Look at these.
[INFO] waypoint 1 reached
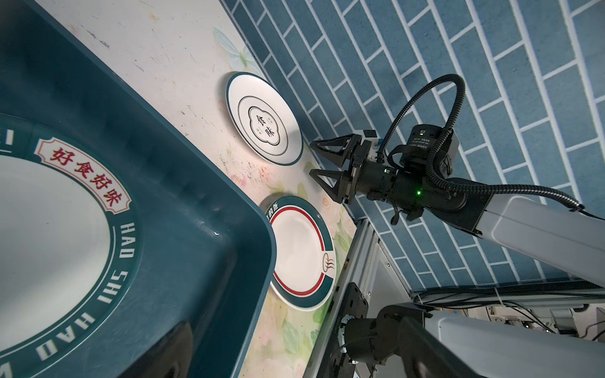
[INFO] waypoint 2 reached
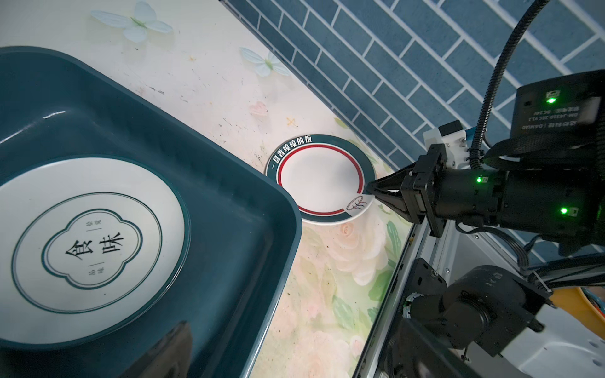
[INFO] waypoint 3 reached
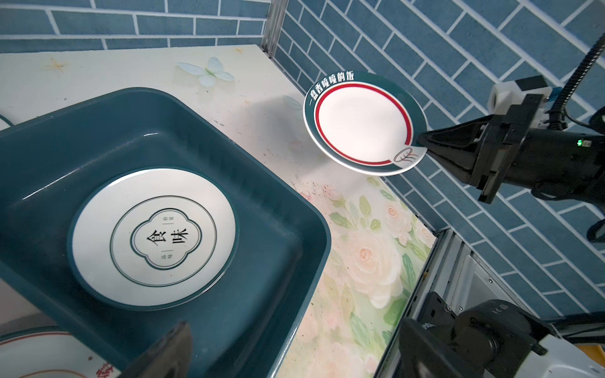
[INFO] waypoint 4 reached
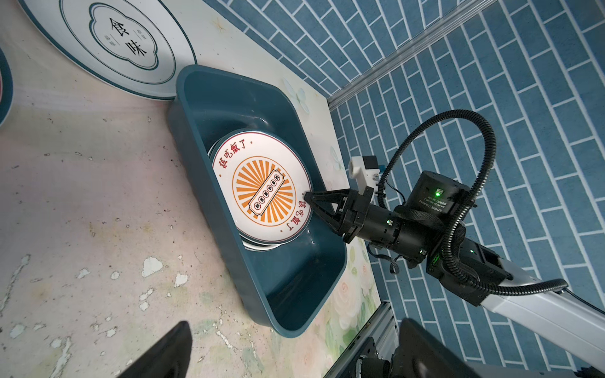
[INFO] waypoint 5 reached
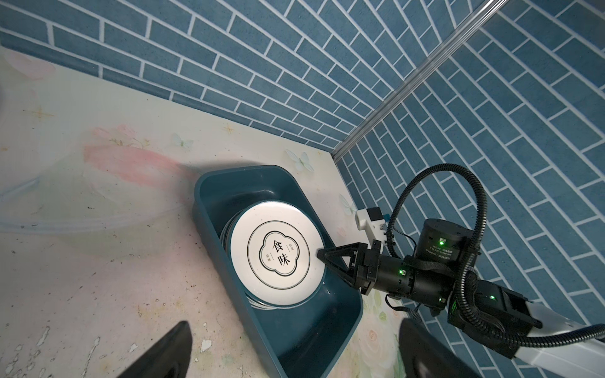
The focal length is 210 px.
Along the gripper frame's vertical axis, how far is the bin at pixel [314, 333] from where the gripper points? Looks like 30.8 centimeters down.
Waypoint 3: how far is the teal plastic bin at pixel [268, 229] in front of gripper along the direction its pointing 23.6 centimeters or so.
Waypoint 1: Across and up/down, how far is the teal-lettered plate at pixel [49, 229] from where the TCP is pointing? Move the gripper 18.9 centimeters to the left and 0.0 centimeters up.
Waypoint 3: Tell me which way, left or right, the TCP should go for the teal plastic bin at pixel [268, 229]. Confirmed: left.
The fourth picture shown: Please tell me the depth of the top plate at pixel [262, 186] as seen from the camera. I'd estimate 33.5 centimeters.
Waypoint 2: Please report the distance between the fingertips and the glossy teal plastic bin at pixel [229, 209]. The glossy teal plastic bin at pixel [229, 209] is 22.9 centimeters away.
